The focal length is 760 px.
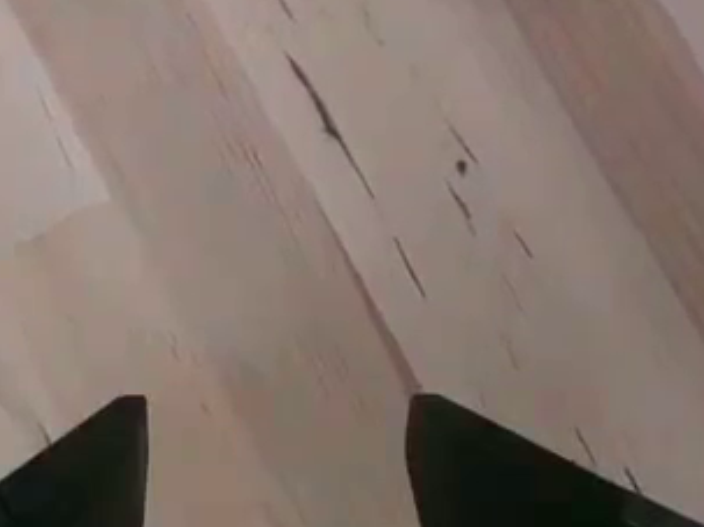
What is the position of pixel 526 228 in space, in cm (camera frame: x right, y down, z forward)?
(3.8, -0.8, 18.3)

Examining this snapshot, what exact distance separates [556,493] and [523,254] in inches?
4.33

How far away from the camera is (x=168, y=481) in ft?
0.577

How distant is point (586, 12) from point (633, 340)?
0.075m

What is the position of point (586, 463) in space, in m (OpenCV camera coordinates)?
(0.051, 0.045, 0.180)

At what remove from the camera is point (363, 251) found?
18.2cm

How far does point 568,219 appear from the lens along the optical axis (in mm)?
184

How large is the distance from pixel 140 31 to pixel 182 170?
0.037m

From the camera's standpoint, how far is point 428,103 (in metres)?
0.185

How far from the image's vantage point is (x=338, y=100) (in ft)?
0.606

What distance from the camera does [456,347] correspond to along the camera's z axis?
0.181 meters

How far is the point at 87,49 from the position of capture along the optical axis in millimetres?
184

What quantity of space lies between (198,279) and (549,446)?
8.9 cm

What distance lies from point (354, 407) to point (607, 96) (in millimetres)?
91

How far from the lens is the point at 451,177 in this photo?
18.4cm

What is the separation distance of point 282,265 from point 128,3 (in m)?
0.077

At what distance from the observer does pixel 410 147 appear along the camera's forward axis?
18.4 centimetres

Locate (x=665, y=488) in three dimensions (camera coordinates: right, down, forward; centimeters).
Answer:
(6.8, 5.0, 18.0)
